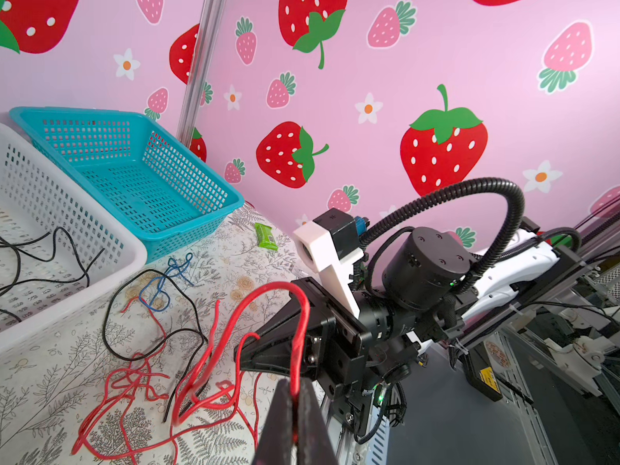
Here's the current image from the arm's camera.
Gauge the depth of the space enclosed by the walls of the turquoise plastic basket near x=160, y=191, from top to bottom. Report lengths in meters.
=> 0.100 m
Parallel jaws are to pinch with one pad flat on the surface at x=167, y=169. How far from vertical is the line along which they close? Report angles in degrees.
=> 82 deg
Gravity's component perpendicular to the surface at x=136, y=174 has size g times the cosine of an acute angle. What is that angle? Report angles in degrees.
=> 1 deg
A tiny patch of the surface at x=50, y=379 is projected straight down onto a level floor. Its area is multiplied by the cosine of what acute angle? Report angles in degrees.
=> 0 deg
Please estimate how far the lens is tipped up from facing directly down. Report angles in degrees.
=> 60 deg
